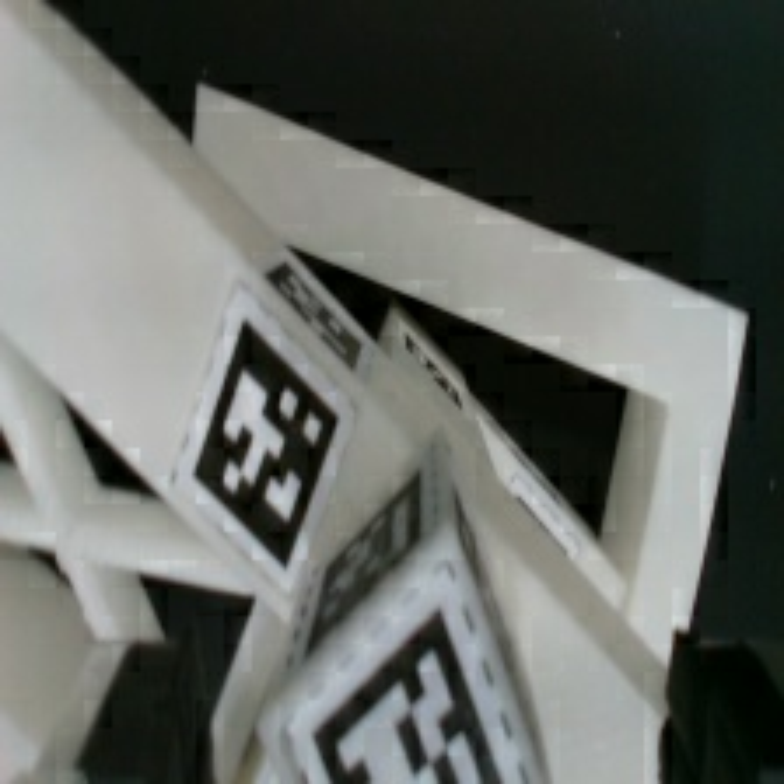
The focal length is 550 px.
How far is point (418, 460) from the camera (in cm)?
10.1
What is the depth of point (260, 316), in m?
0.10
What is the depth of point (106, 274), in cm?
10.0
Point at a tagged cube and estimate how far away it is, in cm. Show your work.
Location: (397, 673)
Opposite edges: (287, 670), (493, 612)
Span in the image = √((493 − 287)² + (670 − 612)²) = 214 px
Actual span ≈ 2.9 cm
Distance from the camera = focal length × actual span / span in the image = 550 × 2.9 / 214 = 7.5 cm
